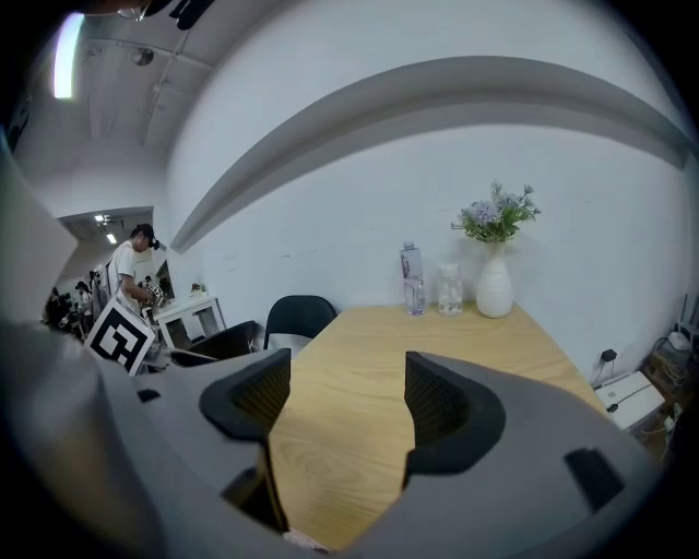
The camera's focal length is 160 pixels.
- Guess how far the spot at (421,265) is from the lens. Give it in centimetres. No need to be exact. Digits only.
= 45
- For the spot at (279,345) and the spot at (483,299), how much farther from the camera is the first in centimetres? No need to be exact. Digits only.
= 60
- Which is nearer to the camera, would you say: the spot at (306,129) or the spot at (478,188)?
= spot at (478,188)
